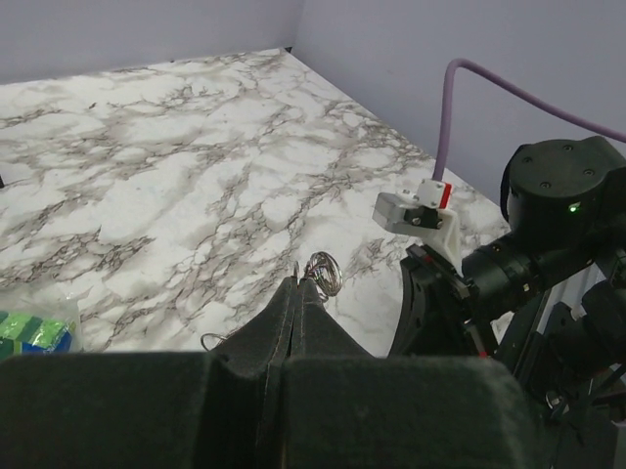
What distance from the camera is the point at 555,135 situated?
665mm

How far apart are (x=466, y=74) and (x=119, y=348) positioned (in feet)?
2.353

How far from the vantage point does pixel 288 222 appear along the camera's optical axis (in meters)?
0.516

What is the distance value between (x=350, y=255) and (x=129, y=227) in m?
0.272

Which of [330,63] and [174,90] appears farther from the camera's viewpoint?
[330,63]

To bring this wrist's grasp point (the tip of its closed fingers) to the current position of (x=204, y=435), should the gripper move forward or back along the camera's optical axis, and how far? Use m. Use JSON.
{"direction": "back", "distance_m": 0.112}

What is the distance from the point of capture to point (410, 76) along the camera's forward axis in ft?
2.559

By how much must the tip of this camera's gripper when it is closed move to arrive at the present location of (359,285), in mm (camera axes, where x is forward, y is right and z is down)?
(336, 62, 40)

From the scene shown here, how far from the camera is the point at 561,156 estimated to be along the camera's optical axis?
0.862ft

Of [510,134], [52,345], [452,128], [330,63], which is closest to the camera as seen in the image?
[52,345]

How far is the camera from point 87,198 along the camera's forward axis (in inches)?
17.12

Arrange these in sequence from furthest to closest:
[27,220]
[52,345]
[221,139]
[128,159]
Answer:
[221,139]
[128,159]
[27,220]
[52,345]

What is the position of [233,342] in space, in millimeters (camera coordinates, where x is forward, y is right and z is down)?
(86, -18, 23)

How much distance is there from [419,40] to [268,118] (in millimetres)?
343

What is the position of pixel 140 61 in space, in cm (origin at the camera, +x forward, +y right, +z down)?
(64.8, -30.0, -30.5)

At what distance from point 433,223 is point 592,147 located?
0.117 m

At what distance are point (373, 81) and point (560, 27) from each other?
0.352 meters

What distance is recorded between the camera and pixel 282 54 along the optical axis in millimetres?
862

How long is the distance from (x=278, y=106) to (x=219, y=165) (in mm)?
222

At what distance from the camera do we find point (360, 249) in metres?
0.528

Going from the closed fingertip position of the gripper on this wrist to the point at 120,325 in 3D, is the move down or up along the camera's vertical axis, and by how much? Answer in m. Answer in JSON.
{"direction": "down", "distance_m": 0.062}

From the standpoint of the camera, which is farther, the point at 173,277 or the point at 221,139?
the point at 221,139

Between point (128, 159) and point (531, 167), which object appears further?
point (128, 159)

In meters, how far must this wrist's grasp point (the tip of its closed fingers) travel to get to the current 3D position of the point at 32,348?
0.218

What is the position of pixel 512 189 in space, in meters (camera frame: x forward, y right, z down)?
(0.271, 0.140, -0.036)

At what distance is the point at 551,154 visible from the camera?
0.873 feet

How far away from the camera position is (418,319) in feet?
1.024
